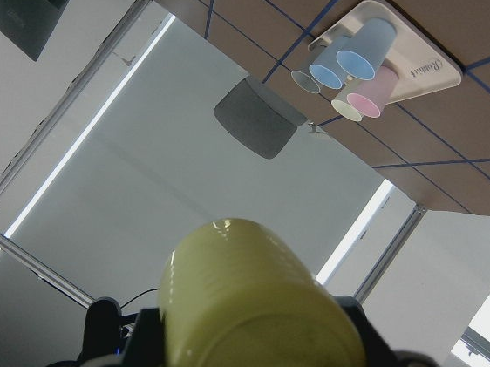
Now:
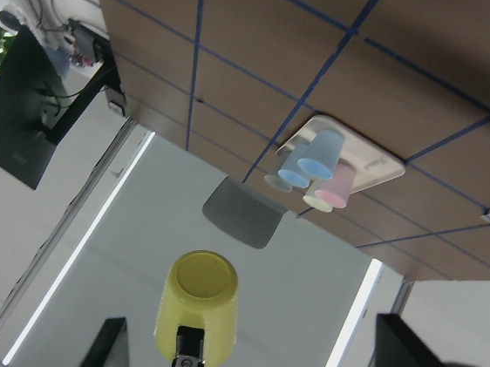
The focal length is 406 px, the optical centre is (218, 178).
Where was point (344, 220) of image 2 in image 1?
[368, 135]
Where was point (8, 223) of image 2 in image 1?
[12, 100]
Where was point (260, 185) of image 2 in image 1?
[282, 85]
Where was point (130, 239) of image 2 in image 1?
[137, 132]
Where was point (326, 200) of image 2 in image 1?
[358, 106]
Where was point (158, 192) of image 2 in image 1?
[170, 86]
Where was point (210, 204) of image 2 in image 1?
[223, 106]
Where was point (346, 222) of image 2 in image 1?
[369, 139]
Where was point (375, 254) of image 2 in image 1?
[391, 177]
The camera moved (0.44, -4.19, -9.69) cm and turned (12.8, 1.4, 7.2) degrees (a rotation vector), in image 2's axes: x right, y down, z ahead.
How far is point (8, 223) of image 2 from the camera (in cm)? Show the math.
Same point in image 1: (12, 100)
Lens distortion: small
Without the rotation = (12, 100) rotated by (-12.8, -1.4, -7.2) degrees = (-1, 218)
Disparity in x = -1 - 8 = -9 px, too small to triangulate
Depth ≈ 243.0 cm
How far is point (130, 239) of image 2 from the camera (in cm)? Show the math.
Same point in image 1: (137, 132)
Lens distortion: small
Without the rotation = (137, 132) rotated by (-12.8, -1.4, -7.2) degrees = (127, 234)
Disparity in y = 234 - 239 = -5 px, too small to triangulate
Depth ≈ 248.3 cm
